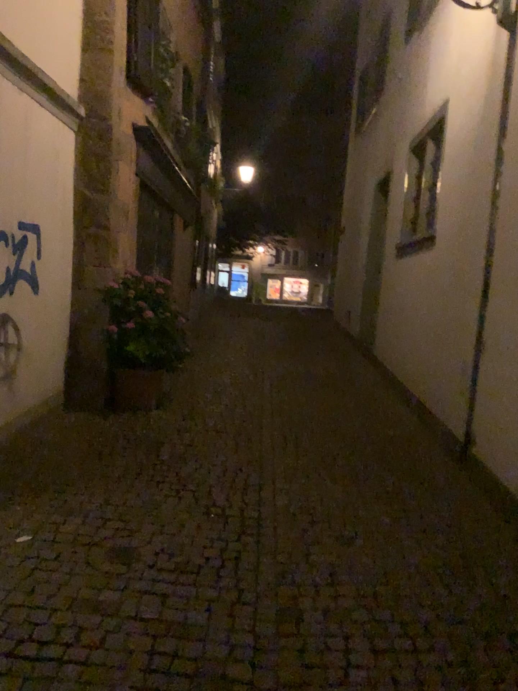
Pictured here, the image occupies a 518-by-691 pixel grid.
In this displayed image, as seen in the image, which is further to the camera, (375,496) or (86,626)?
(375,496)

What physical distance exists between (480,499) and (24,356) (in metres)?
3.48

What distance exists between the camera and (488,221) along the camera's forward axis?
427cm

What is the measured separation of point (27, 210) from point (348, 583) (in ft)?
10.9

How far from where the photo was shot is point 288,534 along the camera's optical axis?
3.35 m

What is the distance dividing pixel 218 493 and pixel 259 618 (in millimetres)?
1325

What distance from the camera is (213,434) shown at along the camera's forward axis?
4.98m

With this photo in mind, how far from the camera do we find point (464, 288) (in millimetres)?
4688

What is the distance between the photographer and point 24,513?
328 cm

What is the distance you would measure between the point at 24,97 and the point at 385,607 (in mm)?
3845

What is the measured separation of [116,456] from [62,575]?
1565 mm

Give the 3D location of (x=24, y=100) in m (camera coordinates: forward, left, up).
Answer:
(3.93, 1.60, 1.63)

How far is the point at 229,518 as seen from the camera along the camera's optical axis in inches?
138

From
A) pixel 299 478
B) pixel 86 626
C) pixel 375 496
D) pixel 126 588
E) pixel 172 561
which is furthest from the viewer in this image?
pixel 299 478

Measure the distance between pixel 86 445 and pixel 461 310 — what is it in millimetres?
3180

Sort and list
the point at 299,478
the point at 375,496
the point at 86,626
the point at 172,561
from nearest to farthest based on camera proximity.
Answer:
the point at 86,626
the point at 172,561
the point at 375,496
the point at 299,478

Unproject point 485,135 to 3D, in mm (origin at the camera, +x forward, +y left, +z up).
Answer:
(4527, -1800, 1604)

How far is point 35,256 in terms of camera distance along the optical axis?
4.37m

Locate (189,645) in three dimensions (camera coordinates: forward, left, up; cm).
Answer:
(234, 28, -125)

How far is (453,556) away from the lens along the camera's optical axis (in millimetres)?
3135

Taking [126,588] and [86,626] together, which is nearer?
[86,626]

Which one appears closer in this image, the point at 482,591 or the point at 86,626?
the point at 86,626

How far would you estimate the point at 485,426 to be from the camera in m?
4.10
